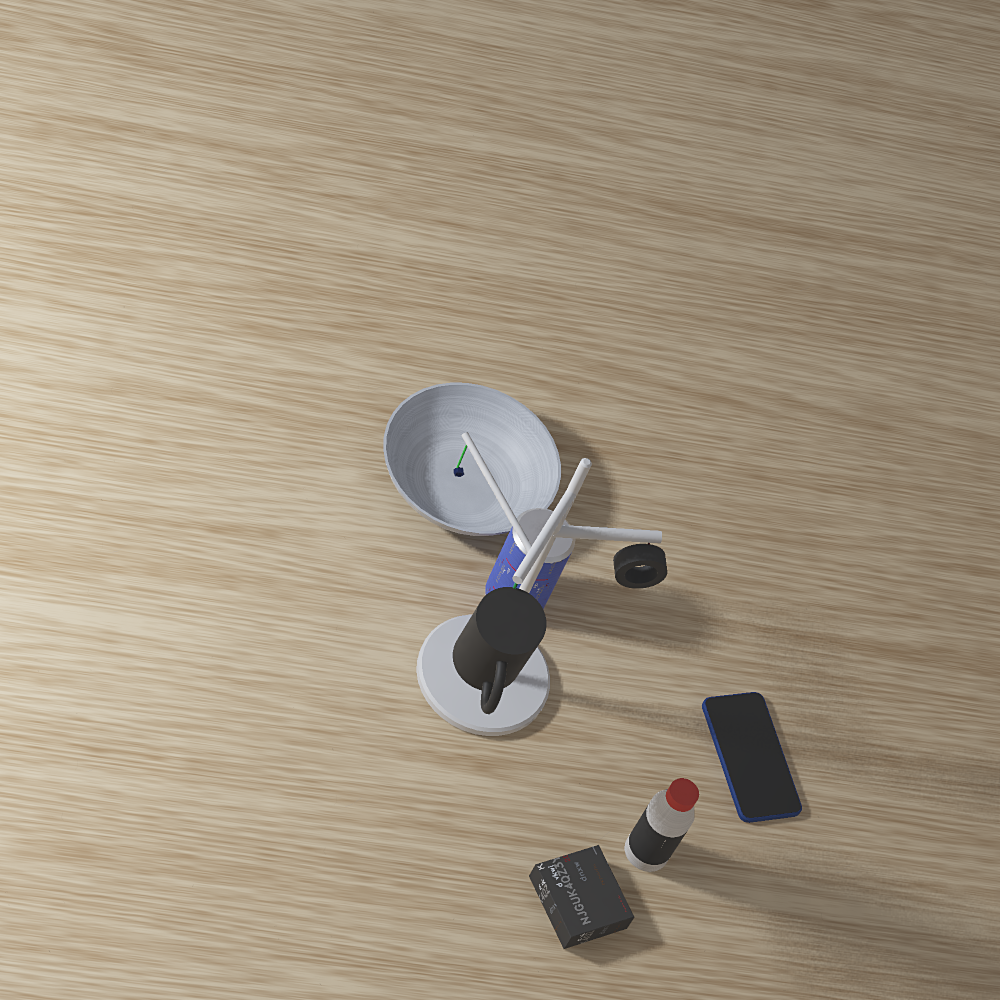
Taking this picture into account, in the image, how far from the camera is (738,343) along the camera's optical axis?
3.234 metres

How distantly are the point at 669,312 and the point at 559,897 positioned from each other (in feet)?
2.597

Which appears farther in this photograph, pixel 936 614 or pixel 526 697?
pixel 936 614

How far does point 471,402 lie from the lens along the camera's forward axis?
3.043m

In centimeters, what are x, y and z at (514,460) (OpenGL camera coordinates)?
(1.6, 4.3, -304.1)

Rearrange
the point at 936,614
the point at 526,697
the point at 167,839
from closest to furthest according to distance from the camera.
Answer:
1. the point at 167,839
2. the point at 526,697
3. the point at 936,614

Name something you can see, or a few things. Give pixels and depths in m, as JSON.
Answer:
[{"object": "mug", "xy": [498, 642], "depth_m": 2.537}]

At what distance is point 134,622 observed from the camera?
2823 millimetres

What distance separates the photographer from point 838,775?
2934mm

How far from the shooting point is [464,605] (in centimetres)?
293.5

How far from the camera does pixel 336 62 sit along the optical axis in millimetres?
3322

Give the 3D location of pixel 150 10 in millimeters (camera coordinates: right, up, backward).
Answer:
(-408, 572, -3294)

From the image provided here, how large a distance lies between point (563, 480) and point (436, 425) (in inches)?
5.95

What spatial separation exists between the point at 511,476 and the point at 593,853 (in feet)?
1.515

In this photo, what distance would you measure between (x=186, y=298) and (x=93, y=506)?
29.9 cm

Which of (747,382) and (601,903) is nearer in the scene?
(601,903)

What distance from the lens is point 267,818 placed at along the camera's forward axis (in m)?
2.736

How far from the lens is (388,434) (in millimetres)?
2974
